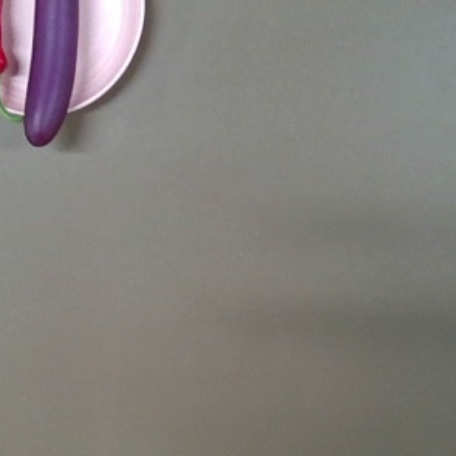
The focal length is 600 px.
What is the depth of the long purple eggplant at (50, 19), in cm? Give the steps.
Physical size ~ 3.7 cm
Edges: (35, 18), (78, 21)
Size in the image = sqrt((78 - 35)**2 + (21 - 18)**2) = 43 px
Depth = focal length * physical size / size in the image = 600 * 3.7 / 43 = 51.6 cm
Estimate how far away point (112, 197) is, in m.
0.600
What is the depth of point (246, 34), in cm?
56.0
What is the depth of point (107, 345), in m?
0.636
